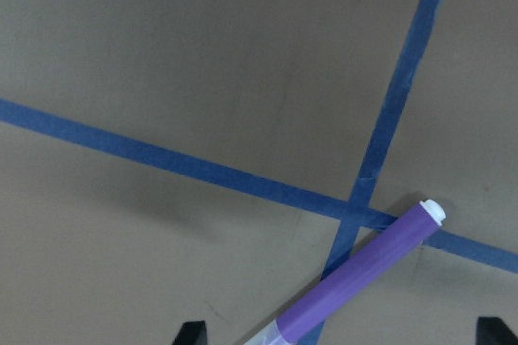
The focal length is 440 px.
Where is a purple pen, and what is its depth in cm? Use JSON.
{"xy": [421, 220], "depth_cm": 20.2}
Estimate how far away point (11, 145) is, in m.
0.197
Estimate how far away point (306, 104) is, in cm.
19.8
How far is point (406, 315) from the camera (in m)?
0.224
